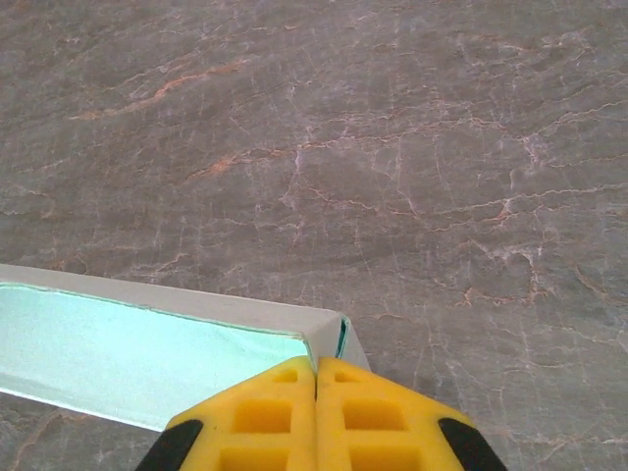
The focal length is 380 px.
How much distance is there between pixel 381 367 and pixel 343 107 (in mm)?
179

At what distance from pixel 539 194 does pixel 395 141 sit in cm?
9.2

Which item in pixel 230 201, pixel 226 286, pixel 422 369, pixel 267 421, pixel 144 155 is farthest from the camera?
pixel 144 155

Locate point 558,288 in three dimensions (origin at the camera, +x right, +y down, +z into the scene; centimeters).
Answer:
(12.3, 2.9, 19.5)

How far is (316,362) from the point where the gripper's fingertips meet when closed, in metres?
0.01

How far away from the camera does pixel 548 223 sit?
0.21m

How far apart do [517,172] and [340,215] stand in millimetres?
108

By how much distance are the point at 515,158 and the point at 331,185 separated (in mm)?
113

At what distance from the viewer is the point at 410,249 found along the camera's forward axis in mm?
223

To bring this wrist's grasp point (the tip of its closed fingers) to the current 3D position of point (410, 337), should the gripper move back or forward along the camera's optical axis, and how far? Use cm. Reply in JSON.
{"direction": "forward", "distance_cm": 11.1}

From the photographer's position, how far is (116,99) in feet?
1.15

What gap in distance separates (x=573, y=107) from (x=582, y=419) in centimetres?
17.5

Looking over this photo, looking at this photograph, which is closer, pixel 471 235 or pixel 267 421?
pixel 267 421

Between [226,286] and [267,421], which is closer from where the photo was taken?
[267,421]

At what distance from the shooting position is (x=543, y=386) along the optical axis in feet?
0.59

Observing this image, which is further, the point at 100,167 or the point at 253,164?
the point at 100,167

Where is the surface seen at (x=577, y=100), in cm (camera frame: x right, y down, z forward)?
(15.9, -8.1, 23.2)

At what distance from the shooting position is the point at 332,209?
24.7cm

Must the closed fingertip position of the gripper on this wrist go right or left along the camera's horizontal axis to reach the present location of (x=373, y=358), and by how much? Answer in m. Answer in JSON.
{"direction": "right", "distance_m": 0.029}

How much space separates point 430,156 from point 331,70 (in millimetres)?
111

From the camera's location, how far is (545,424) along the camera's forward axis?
0.17 metres

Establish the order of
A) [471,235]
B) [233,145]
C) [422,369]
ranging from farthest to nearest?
[233,145] > [471,235] > [422,369]

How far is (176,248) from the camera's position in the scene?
0.27 metres

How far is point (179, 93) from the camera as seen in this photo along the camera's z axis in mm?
331

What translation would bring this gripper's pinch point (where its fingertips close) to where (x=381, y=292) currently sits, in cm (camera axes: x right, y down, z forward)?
(3.6, -0.1, 12.4)

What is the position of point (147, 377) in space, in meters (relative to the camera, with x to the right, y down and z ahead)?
(-0.058, 0.050, 0.130)

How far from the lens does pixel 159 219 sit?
282mm
